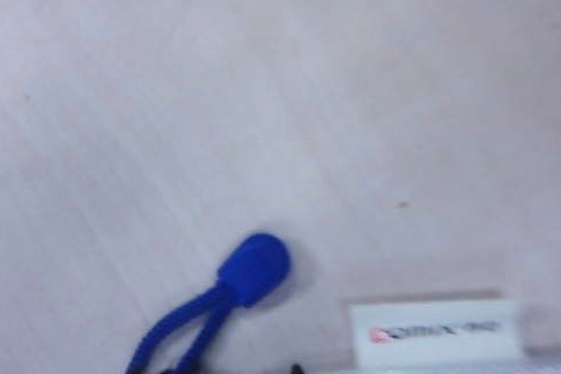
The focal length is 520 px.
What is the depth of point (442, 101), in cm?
13.7
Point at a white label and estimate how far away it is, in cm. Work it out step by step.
Location: (437, 330)
Opposite edges: (352, 337), (518, 326)
Size in pixels = √((518 − 352)² + (337 − 326)²) = 166 px
Real size ≈ 4.1 cm
Depth = focal length × real size / size in pixels = 520 × 4.1 / 166 = 12.8 cm
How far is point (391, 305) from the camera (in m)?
0.136
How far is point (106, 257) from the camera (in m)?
0.151
